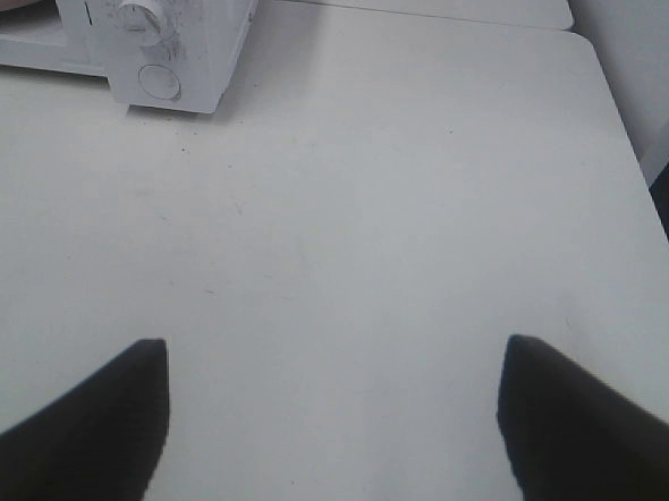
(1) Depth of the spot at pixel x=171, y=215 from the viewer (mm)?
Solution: 452 mm
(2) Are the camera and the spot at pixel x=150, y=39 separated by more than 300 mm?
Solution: Yes
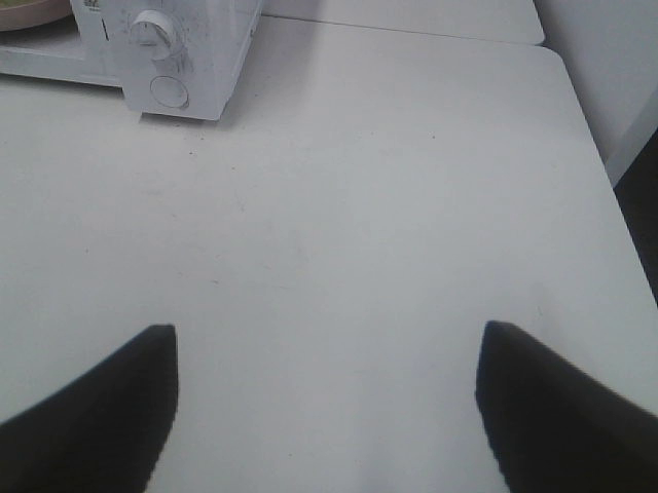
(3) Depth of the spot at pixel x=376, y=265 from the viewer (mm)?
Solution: 427 mm
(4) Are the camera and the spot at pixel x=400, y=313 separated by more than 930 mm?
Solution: No
